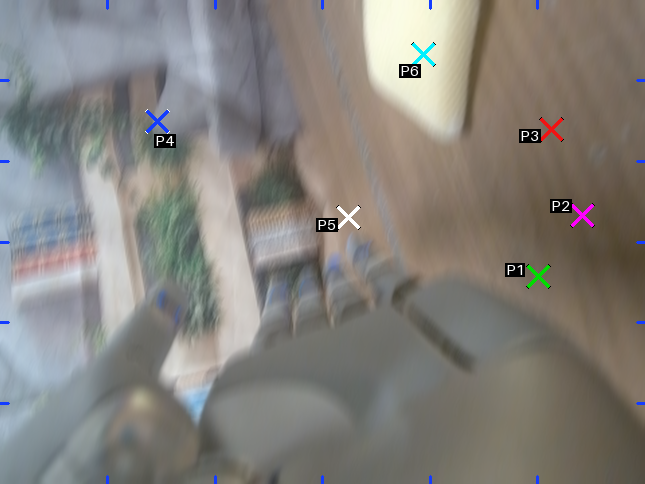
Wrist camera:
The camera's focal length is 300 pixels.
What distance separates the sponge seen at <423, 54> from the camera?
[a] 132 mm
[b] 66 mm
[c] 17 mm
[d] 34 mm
a

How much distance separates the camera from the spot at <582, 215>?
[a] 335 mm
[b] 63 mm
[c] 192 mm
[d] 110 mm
d

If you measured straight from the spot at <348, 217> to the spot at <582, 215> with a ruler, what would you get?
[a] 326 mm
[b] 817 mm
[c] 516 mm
a

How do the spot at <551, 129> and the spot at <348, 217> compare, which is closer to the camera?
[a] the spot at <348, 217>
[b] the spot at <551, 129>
b

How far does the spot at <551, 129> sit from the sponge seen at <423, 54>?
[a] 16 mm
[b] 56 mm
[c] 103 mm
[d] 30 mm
b

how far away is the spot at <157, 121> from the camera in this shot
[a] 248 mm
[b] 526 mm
b

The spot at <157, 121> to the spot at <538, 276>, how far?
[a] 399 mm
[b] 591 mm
b

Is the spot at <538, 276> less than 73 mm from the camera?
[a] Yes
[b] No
b

